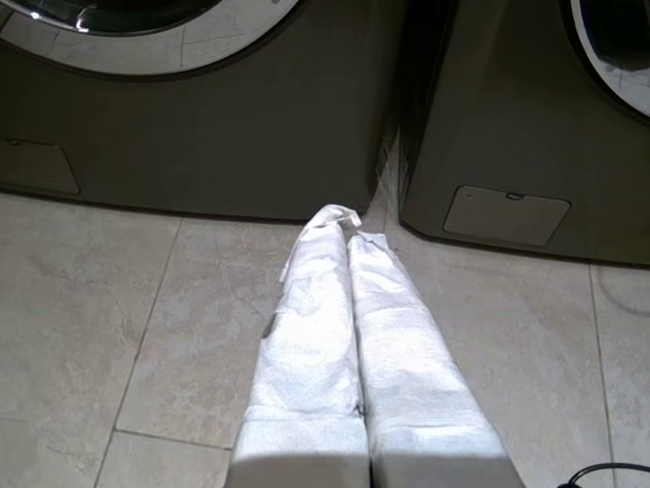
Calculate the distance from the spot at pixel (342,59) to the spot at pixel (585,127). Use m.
Just about 0.315 meters.
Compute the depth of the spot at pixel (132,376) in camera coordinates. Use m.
It's roughly 0.844 meters from the lens.
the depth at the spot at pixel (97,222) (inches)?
It's roughly 39.3 inches from the lens.
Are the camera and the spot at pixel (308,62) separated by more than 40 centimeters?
yes
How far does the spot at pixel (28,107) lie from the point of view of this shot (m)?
Estimated at 0.818 meters.
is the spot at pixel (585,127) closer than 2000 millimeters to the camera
yes
